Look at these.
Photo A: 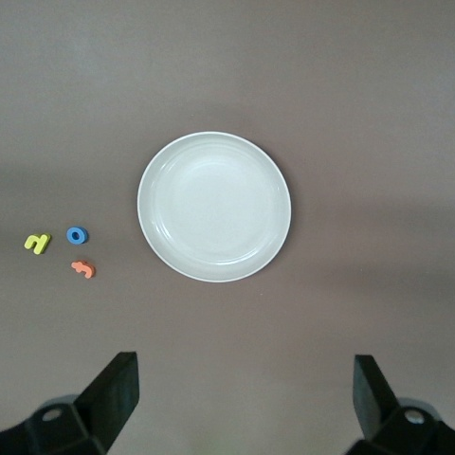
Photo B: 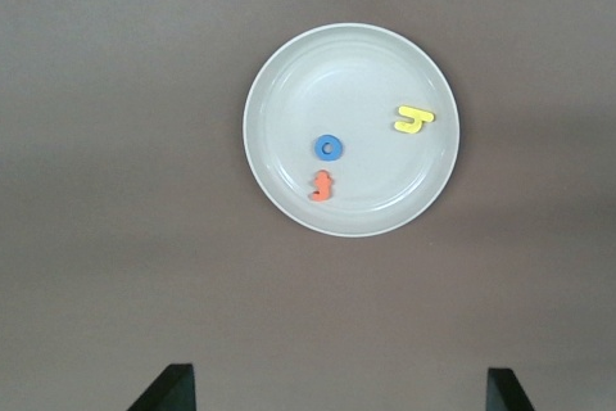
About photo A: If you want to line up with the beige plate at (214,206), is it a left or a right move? For the beige plate at (214,206), it's left.
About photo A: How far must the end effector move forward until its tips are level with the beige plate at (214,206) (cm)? About 33.3 cm along the axis.
